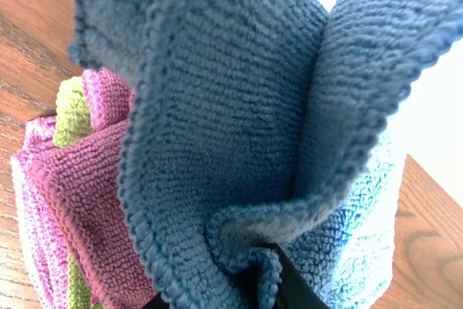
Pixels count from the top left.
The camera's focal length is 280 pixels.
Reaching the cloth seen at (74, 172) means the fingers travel 53 mm left, 26 mm up and 10 mm forward.
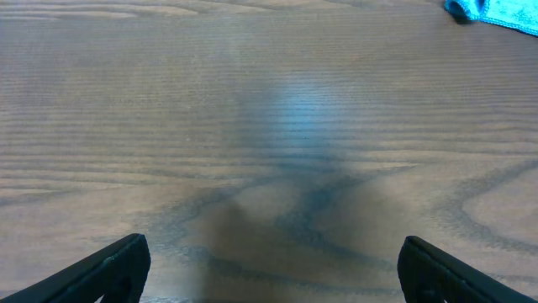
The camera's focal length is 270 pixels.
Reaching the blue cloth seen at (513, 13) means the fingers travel 242 mm right, 77 mm up and 233 mm forward.
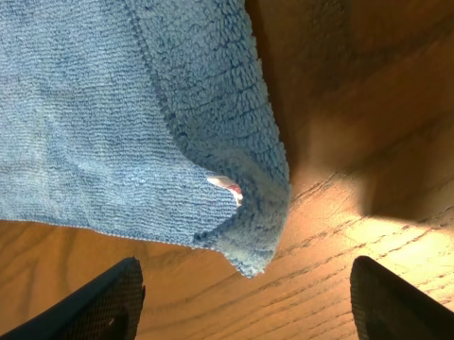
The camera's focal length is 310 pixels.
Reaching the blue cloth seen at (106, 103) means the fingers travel 60 mm left, 42 mm up and 61 mm forward.
